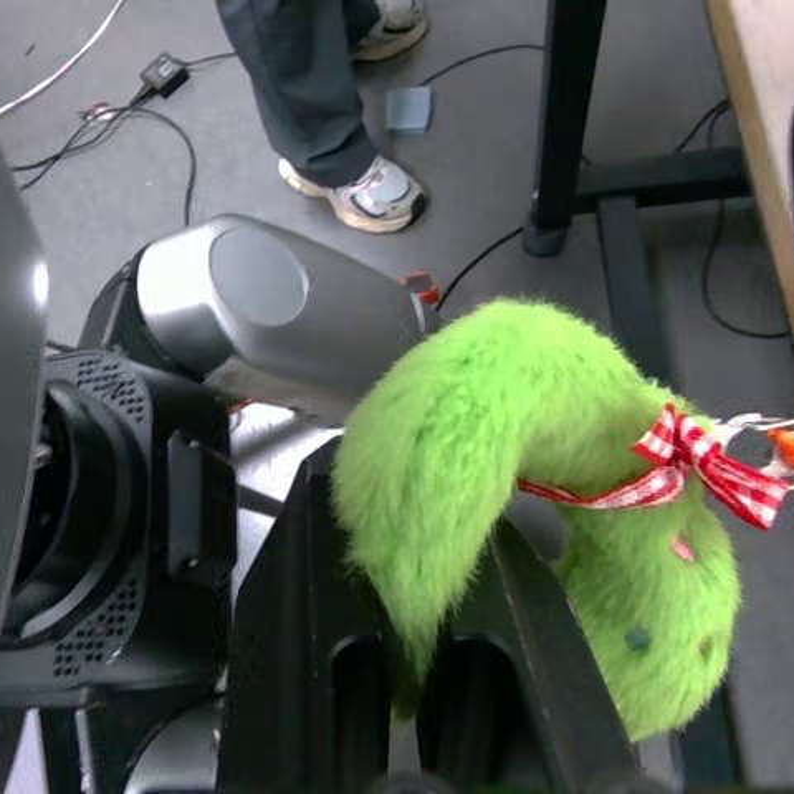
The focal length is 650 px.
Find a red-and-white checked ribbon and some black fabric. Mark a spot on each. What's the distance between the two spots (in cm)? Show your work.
Red-and-white checked ribbon: at (675, 445), depth ≈ 8.4 cm
Black fabric: at (293, 45), depth ≈ 79.7 cm
Difference in the image plane ≈ 44.3 cm
Depth difference = 79.7 − 8.4 = 71.3 cm
Distance = √(difference in the image plane² + depth difference²) = √(44.3² + 71.3²) = 83.9 cm
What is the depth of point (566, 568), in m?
0.089
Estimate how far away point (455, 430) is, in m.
0.063
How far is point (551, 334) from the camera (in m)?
0.083
